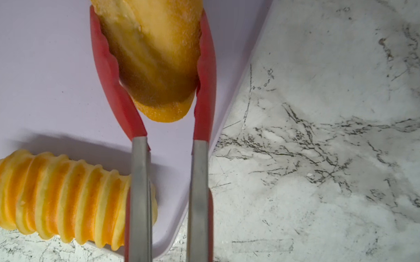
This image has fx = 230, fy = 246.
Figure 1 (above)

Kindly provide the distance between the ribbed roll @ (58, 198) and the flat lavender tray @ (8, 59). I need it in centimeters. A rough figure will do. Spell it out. Thirteen centimetres
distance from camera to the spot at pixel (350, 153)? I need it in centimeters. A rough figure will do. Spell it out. Twenty-three centimetres
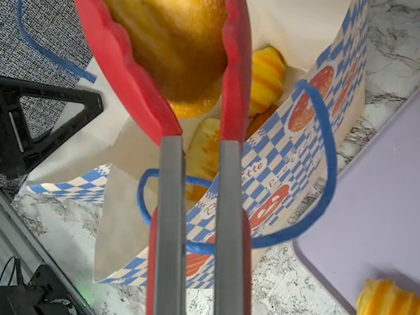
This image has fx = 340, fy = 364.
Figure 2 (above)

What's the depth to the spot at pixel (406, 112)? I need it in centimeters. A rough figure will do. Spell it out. Forty-two centimetres
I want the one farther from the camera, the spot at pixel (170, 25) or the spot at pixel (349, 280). The spot at pixel (349, 280)
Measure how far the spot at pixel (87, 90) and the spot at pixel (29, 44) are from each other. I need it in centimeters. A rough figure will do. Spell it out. Forty-three centimetres
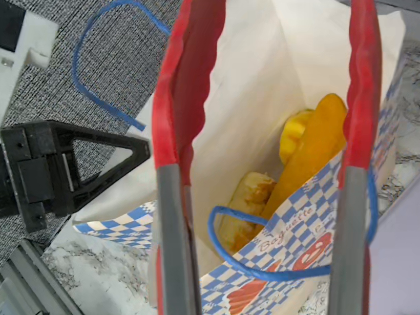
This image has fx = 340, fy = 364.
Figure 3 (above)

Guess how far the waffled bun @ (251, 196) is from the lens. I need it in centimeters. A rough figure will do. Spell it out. Forty centimetres
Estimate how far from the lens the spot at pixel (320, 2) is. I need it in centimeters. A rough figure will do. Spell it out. Thirty-one centimetres
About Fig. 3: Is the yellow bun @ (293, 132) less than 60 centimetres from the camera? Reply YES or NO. YES
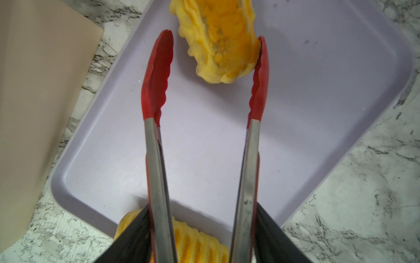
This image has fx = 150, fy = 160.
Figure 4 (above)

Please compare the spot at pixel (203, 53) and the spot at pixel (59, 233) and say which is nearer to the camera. The spot at pixel (203, 53)
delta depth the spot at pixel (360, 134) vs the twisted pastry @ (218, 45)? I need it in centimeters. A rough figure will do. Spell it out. Six centimetres
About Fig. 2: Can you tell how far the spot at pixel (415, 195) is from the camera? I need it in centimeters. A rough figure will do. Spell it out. Forty centimetres
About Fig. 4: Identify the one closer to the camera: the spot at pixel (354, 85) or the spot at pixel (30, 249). The spot at pixel (354, 85)
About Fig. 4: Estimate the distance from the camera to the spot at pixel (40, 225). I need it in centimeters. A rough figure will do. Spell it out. Twenty centimetres
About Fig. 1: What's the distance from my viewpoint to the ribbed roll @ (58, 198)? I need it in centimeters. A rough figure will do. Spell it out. Sixteen centimetres
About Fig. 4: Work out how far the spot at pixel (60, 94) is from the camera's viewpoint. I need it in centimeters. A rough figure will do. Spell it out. Fourteen centimetres
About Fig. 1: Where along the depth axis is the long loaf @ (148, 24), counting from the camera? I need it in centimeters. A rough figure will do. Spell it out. Eleven centimetres
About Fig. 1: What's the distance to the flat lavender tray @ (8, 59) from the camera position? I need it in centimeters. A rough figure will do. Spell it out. Eighteen centimetres
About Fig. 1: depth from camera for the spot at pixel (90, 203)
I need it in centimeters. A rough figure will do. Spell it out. Sixteen centimetres
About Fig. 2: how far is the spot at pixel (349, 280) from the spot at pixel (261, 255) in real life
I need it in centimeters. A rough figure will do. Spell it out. Eleven centimetres
